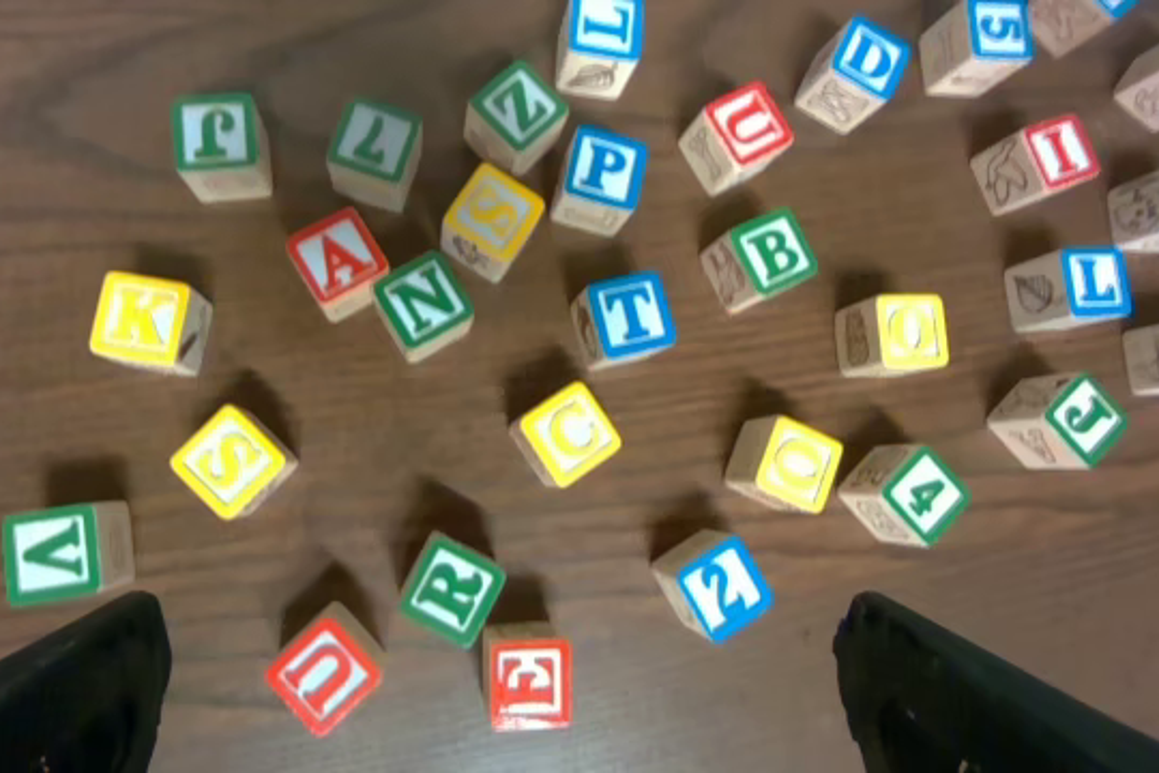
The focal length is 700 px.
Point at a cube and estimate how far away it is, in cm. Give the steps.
Location: (69, 544)
Edges: (61, 507), (74, 598)
Apparent size = √((74 − 61)² + (598 − 507)²) = 92 px
Actual size ≈ 3.1 cm
Depth = focal length × actual size ÷ apparent size = 700 × 3.1 ÷ 92 = 23.6 cm
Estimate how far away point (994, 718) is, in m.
0.064
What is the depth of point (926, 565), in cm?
30.4
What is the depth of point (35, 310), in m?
0.273
